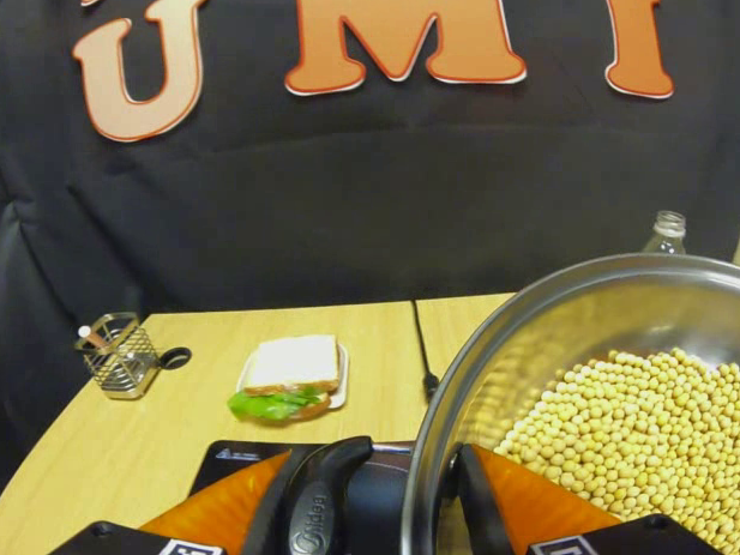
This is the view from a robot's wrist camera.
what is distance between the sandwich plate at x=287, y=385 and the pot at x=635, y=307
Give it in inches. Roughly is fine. 13 in.
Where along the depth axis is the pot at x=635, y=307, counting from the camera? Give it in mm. 184 mm.
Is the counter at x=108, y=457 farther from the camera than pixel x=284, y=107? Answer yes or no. No.
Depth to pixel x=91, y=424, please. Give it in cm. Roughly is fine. 36 cm.
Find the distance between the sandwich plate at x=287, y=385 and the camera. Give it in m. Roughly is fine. 0.37 m.
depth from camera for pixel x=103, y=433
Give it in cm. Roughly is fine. 34 cm.
